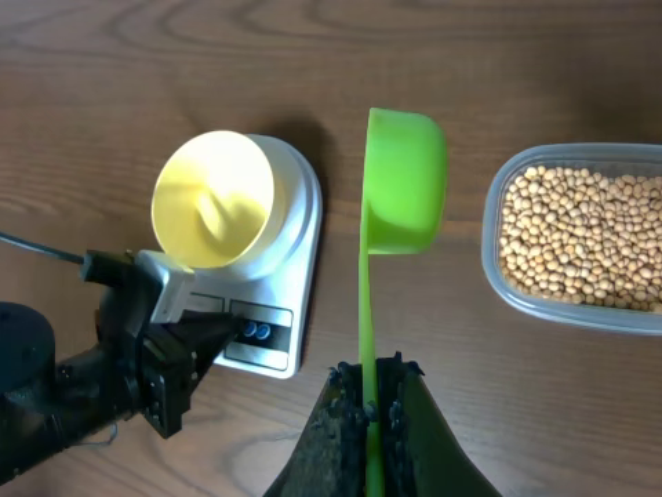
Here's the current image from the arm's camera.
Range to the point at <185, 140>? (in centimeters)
Approx. 51.3 cm.
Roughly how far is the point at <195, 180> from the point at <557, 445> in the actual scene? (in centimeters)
Approx. 37.3 cm.
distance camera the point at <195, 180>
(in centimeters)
Approx. 41.6 cm.
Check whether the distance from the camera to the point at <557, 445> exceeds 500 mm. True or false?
False.
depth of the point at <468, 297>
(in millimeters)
Approx. 370 mm.
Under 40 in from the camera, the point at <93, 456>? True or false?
True.
